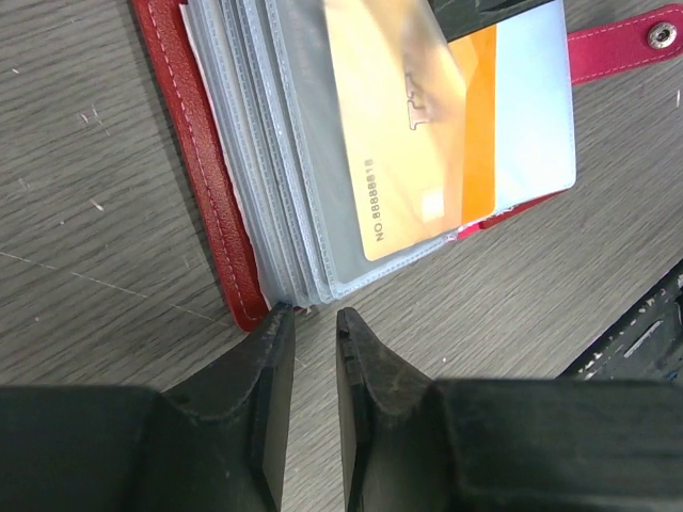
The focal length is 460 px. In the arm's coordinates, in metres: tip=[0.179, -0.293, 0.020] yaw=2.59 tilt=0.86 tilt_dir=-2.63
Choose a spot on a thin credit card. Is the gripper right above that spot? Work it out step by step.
Thin credit card: pixel (403, 88)
Going straight down, the gripper lands at: (302, 309)
Offset right in the image ≈ 0.016 m
Offset up in the image ≈ 0.068 m
Image right, in the arm's axes = (cos(yaw), sin(yaw)) = (cos(2.59), sin(2.59)) = (-0.852, 0.524)
Image up, in the arm's axes = (-sin(yaw), cos(yaw)) = (-0.524, -0.852)
Move = offset right * image right + offset up * image up = 0.016 * (-0.852, 0.524) + 0.068 * (-0.524, -0.852) = (-0.049, -0.050) m
New position = tip + move = (0.179, -0.293) + (-0.049, -0.050) = (0.130, -0.343) m
Length of the move = sqrt((-0.049)^2 + (-0.050)^2) = 0.070 m
Lined up (within 0.02 m)? 0.070 >= 0.02, so no
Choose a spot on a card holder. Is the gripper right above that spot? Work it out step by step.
Card holder: pixel (610, 48)
Going straight down, the gripper lands at: (302, 309)
Offset right in the image ≈ 0.130 m
Offset up in the image ≈ 0.098 m
Image right, in the arm's axes = (cos(yaw), sin(yaw)) = (cos(2.59), sin(2.59)) = (-0.852, 0.524)
Image up, in the arm's axes = (-sin(yaw), cos(yaw)) = (-0.524, -0.852)
Move = offset right * image right + offset up * image up = 0.130 * (-0.852, 0.524) + 0.098 * (-0.524, -0.852) = (-0.162, -0.015) m
New position = tip + move = (0.179, -0.293) + (-0.162, -0.015) = (0.017, -0.308) m
Length of the move = sqrt((-0.162)^2 + (-0.015)^2) = 0.163 m
Lined up (within 0.02 m)? 0.163 >= 0.02, so no
